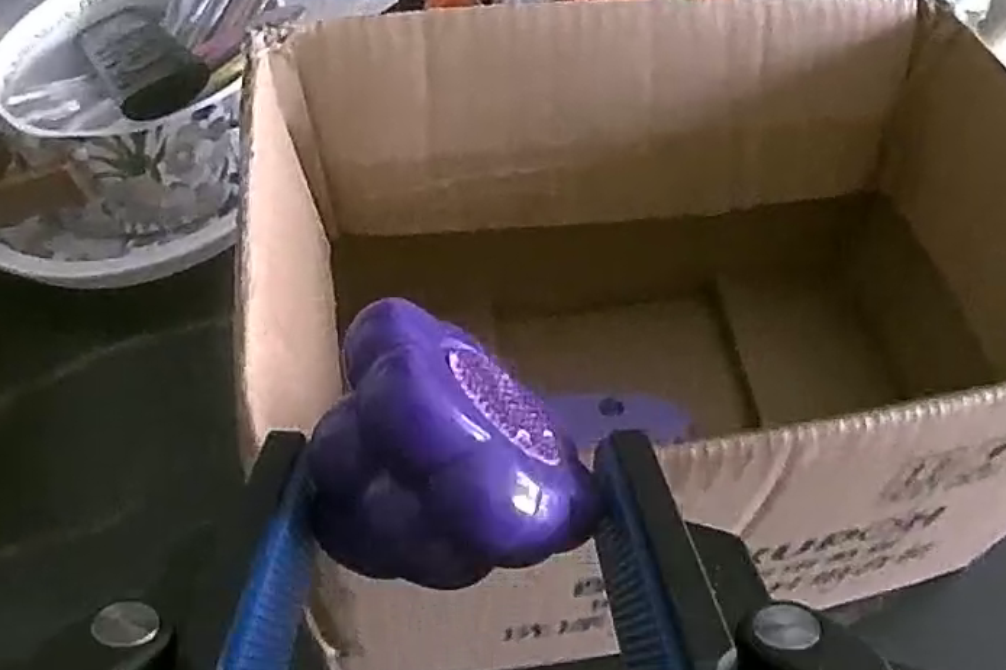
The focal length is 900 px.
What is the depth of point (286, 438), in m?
0.112
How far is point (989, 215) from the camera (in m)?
0.251
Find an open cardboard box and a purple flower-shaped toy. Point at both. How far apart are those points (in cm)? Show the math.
Open cardboard box: at (1003, 148), depth ≈ 24.3 cm
Purple flower-shaped toy: at (438, 467), depth ≈ 9.4 cm
Offset in the image plane ≈ 18.2 cm
Depth offset = 24.3 − 9.4 = 14.9 cm
Straight-line distance = √(offset in the image plane² + depth offset²) = √(18.2² + 14.9²) = 23.5 cm
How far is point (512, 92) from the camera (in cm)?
26.4
